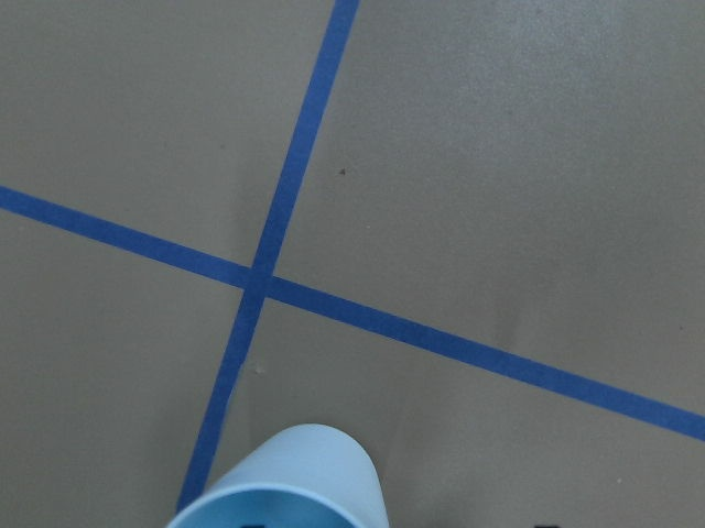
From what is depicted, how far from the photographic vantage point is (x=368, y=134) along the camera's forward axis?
21.6cm

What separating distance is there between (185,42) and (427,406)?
0.190m

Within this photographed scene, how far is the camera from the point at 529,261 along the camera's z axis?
8.41 inches

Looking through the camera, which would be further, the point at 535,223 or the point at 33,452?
the point at 33,452

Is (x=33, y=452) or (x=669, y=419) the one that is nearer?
(x=669, y=419)

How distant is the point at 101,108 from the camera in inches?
8.88

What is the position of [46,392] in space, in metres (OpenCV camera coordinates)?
(-0.141, 0.060, 0.234)

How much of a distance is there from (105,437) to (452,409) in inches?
6.21

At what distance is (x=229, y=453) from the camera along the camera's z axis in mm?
228

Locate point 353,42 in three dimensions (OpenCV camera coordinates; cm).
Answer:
(0.0, -9.3, 21.5)

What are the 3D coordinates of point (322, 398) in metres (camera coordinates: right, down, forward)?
(-0.013, 0.060, 0.223)

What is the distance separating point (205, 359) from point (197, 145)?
3.73 inches

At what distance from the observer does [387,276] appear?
0.219 m

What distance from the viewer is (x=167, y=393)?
229 millimetres

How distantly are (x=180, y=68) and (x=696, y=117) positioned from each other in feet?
0.712

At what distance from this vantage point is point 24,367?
234mm

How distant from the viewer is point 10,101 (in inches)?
9.00

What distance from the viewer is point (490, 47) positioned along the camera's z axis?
21.0cm

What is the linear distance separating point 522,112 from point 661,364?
0.120m

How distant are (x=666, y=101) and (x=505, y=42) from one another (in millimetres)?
70
